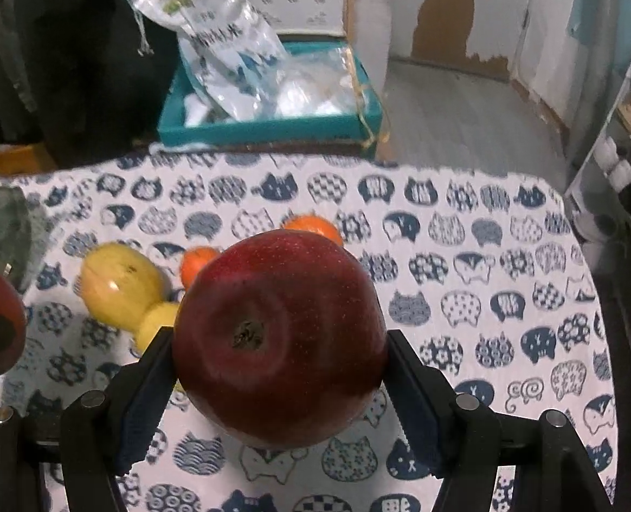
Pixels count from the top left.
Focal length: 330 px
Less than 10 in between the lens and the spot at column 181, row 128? Nope
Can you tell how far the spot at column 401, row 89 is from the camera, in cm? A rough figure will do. 124 cm or so.
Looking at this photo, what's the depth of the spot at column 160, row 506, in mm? The camera is 171 mm from the spot at column 160, row 506.
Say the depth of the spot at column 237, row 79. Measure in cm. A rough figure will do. Close to 49 cm.
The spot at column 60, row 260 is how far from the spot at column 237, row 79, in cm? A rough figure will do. approx 39 cm
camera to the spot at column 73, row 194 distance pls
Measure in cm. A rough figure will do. 34 cm from the camera.
